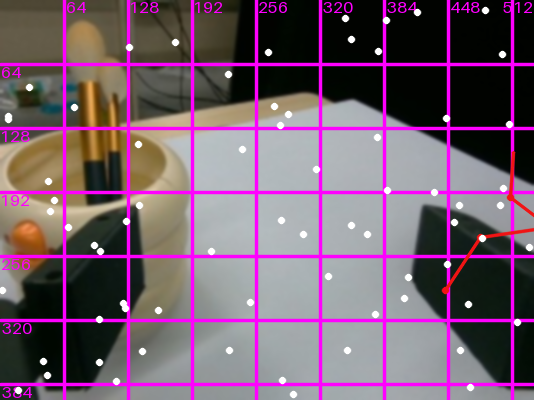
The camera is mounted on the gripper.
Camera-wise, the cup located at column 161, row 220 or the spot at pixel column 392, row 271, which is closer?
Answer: The cup located at column 161, row 220
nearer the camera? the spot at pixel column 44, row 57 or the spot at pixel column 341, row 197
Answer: The spot at pixel column 341, row 197
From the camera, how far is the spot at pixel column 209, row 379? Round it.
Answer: Approx. 21cm
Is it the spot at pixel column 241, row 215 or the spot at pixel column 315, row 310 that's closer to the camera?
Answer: The spot at pixel column 315, row 310
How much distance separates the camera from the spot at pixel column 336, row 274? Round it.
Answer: Approx. 29cm
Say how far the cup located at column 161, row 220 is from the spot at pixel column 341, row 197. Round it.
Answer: Approx. 24cm
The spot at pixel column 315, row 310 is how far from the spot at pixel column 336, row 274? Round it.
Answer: Approx. 4cm
